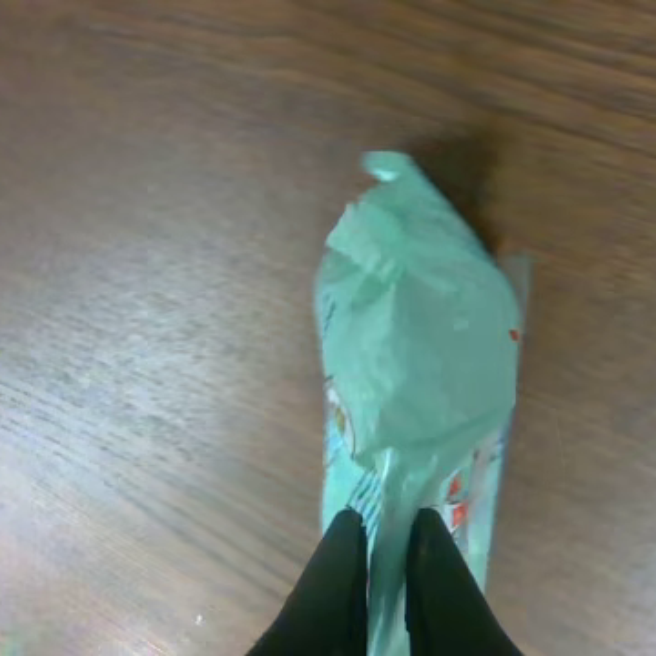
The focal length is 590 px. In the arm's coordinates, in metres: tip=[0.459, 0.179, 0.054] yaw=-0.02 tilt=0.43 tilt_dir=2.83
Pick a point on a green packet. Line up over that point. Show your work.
Green packet: at (420, 316)
Where the gripper would land: (475, 397)
Offset right in the picture ≈ -0.003 m
Offset up in the picture ≈ 0.031 m
Picture right, in the arm's axes = (cos(yaw), sin(yaw)) = (cos(-0.02), sin(-0.02)) = (1.000, -0.020)
Picture up, in the arm's axes = (-sin(yaw), cos(yaw)) = (0.020, 1.000)
Move = offset right · picture right + offset up · picture up = -0.003 · (1.000, -0.020) + 0.031 · (0.020, 1.000) = (-0.002, 0.031) m
Goal = tip + move = (0.459, 0.179) + (-0.002, 0.031) = (0.457, 0.210) m
Length of the move = √((-0.002)² + 0.031²) = 0.031 m
Lined up already (within 0.02 m)? 0.031 ≥ 0.02, so no
